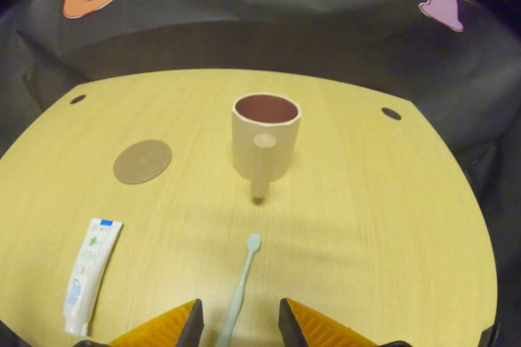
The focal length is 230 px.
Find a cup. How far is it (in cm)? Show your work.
Location: (266, 112)
Edge pixels: (232, 137), (295, 137)
Span in pixels = 295 - 232 = 63 px
Physical span ≈ 6.9 cm
Distance from the camera = focal length · physical span / span in pixels = 230 · 6.9 / 63 = 25.2 cm
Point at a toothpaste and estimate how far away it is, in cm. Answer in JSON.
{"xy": [102, 234], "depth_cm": 22.1}
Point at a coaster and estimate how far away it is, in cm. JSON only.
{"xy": [143, 159], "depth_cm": 30.4}
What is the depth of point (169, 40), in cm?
44.6
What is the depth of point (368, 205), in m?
0.27
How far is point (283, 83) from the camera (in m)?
0.47
